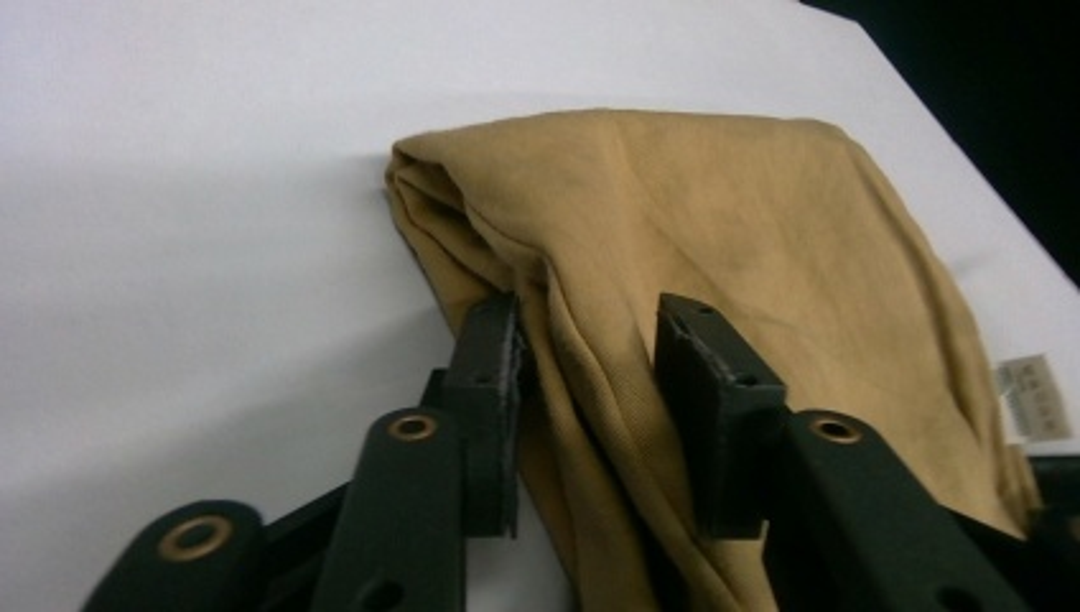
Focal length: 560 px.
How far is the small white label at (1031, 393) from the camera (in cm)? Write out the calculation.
True size ≈ 2.5 cm
Edge pixels: (1025, 357), (1039, 440)
Size in pixels = sqrt((1039 - 1025)^2 + (440 - 357)^2) = 84 px
Depth = focal length * true size / size in pixels = 560 * 2.5 / 84 = 16.7 cm
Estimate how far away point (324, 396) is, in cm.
9.7
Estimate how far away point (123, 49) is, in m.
0.110
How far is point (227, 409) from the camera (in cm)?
8.8
